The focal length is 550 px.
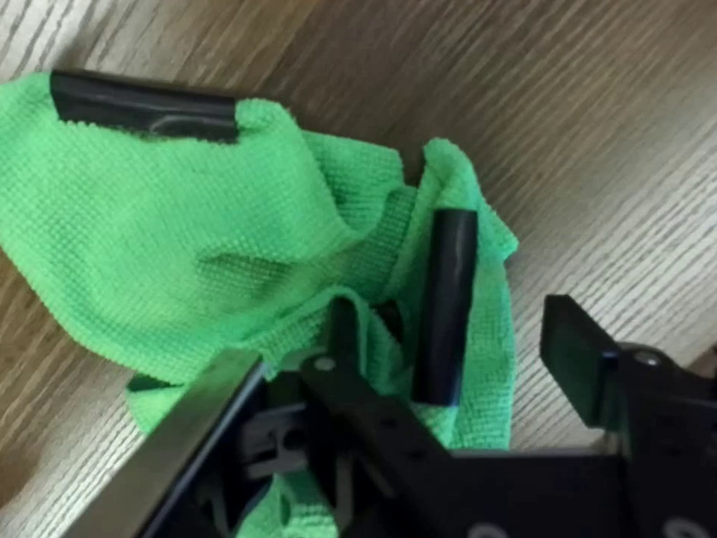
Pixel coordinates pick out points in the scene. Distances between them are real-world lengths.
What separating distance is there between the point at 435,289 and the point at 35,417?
15.4 centimetres

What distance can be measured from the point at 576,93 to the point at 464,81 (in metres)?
0.033

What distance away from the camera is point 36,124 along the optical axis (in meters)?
0.149

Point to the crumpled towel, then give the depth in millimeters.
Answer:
[148,201], 155 millimeters

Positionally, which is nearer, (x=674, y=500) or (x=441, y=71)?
(x=674, y=500)

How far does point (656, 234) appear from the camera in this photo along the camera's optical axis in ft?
0.581

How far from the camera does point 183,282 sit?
0.528ft

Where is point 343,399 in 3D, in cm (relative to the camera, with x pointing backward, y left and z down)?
(-10.4, 0.3, 2.5)

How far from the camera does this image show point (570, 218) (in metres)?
0.174

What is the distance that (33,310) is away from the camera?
0.589ft

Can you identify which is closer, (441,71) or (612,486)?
(612,486)

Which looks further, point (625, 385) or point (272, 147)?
point (272, 147)

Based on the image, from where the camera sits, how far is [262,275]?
16.6cm

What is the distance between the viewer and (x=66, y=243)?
156 millimetres

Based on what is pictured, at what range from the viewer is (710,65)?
0.154m

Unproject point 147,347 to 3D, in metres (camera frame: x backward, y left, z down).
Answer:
(-0.166, 0.064, 0.024)

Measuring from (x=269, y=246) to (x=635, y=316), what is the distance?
0.129m

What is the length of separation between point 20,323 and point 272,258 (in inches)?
3.60
